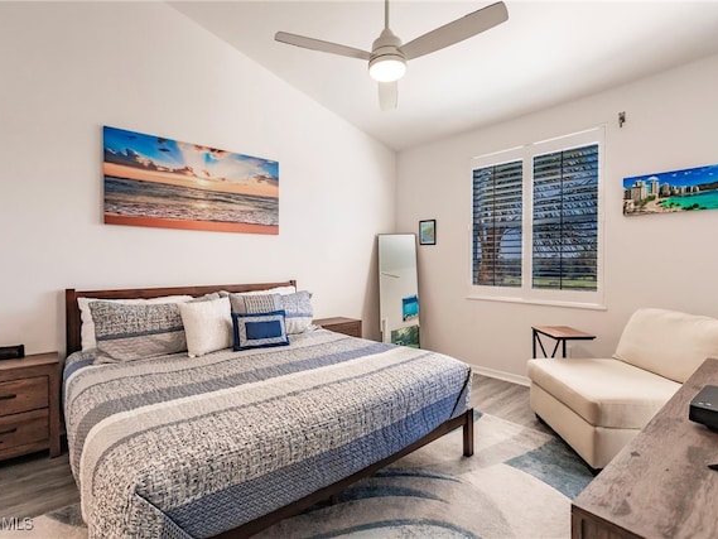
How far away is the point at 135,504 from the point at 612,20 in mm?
3599

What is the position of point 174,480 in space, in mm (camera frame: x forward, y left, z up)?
(1217, 594, -679)

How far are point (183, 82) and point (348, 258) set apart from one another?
2.43m

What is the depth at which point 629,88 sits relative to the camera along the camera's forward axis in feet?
10.6

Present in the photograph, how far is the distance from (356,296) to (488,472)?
269 centimetres

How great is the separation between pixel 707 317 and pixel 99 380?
3.93 m

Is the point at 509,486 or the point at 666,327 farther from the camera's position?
the point at 666,327

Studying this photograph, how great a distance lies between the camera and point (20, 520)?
1853 mm

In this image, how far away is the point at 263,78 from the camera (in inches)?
148

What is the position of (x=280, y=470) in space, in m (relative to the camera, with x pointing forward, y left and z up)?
(1.48, 0.31, -0.78)

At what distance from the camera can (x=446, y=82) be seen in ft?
11.4

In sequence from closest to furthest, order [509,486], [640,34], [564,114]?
[509,486] → [640,34] → [564,114]

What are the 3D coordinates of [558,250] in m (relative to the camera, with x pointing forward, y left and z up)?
(3.71, -1.90, 0.18)

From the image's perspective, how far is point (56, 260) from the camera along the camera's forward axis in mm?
2680

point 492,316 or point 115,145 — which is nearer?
point 115,145

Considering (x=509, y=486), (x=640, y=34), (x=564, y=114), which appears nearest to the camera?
(x=509, y=486)

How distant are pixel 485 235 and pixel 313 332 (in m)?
2.23

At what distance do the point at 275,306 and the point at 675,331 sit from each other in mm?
2853

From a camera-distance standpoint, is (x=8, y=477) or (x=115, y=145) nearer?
(x=8, y=477)

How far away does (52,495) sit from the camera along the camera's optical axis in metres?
2.06

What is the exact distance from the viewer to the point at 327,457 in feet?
5.40

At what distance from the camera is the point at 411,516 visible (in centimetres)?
190

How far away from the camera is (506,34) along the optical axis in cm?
279
